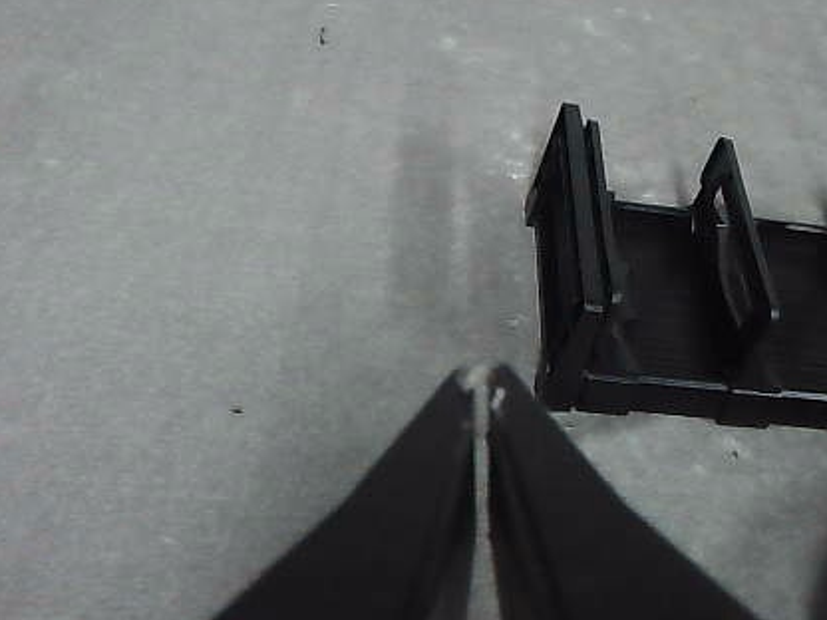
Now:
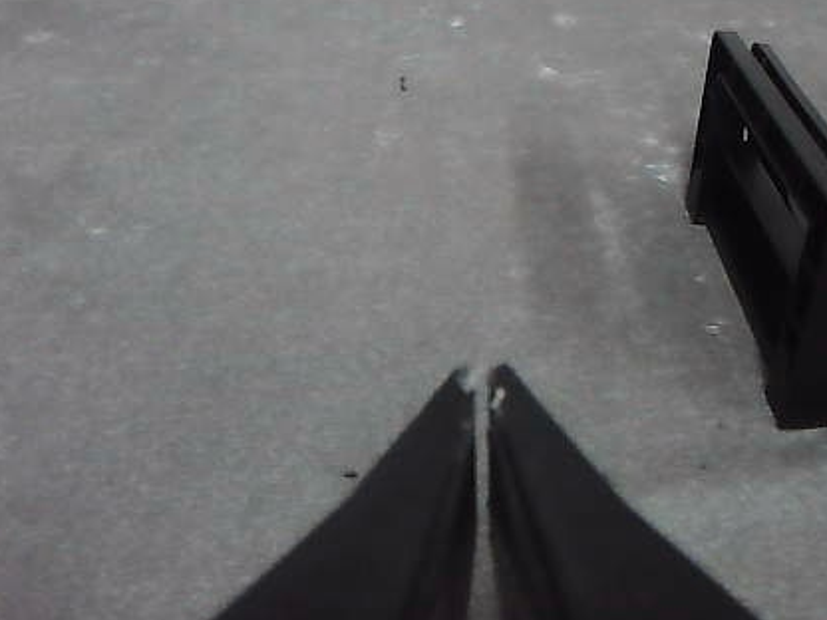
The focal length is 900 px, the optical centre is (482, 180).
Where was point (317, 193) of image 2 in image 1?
[236, 149]
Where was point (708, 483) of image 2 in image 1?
hidden
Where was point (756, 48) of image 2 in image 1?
[587, 126]
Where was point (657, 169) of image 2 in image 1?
[512, 167]
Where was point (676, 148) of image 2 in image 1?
[532, 147]
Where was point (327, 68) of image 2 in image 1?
[258, 5]
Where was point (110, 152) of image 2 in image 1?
[62, 75]
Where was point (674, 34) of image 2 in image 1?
[564, 17]
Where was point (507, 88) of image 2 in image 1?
[411, 57]
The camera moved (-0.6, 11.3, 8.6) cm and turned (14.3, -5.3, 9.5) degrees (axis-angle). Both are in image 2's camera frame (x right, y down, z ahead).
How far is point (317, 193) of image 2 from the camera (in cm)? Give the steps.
Same point in image 1: (236, 149)
Lens distortion: small
With the camera's turn undone = (236, 149) rotated by (-14.3, 5.3, -9.5) degrees = (335, 409)
Shift in y = 409 − 193 = 216 px
Pixels from centre = 409 − 180 = 229 px
Depth = (focal length × move down − pixels from centre × move ahead) / shift = (900 × 11.3 − 229 × 8.6) / 216 = (10170 − 1969.4) / 216 = 8200.6 / 216 = 38.0 cm
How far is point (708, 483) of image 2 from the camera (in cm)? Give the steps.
Same point in image 1: hidden, so can't triangulate
Depth ≈ 25.2 cm
